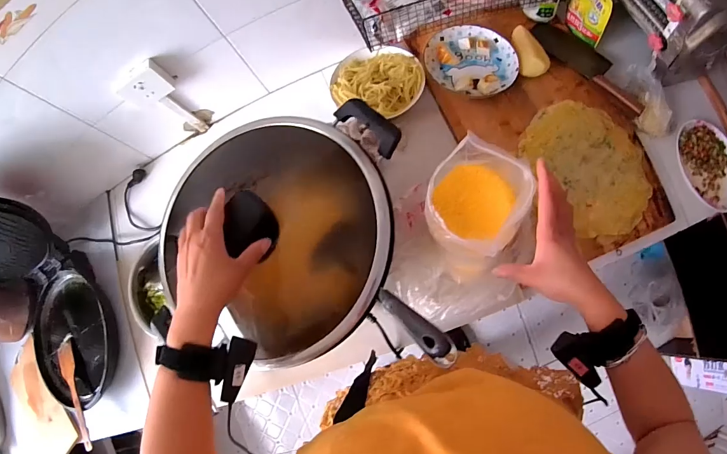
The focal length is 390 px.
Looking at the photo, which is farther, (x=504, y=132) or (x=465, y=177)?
(x=504, y=132)

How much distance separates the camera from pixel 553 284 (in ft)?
1.236

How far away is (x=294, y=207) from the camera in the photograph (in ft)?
2.005

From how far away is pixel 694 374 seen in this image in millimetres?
943

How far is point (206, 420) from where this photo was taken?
0.335 m

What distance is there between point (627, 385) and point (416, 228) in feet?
1.210

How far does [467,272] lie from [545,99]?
14.96 inches

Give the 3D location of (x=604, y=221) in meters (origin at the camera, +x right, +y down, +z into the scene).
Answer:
(0.426, -0.024, 0.601)

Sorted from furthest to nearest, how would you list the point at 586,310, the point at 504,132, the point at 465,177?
the point at 504,132 > the point at 465,177 > the point at 586,310

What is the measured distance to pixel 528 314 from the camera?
4.172 ft

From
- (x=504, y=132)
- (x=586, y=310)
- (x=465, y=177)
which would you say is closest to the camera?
(x=586, y=310)

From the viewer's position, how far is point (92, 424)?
2.358 ft

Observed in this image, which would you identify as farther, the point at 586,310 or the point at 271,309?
the point at 271,309

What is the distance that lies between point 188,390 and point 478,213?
416mm

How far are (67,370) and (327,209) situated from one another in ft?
2.446

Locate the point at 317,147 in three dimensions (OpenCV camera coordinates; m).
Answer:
(-0.082, -0.147, 0.704)

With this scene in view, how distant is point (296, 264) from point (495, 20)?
0.663 metres

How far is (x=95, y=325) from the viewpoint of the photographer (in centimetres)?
73.1

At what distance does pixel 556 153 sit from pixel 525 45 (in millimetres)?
229

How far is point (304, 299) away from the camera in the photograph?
0.550m

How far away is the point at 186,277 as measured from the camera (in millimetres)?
373

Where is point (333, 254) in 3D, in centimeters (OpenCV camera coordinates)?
(-4.3, 4.0, 57.3)
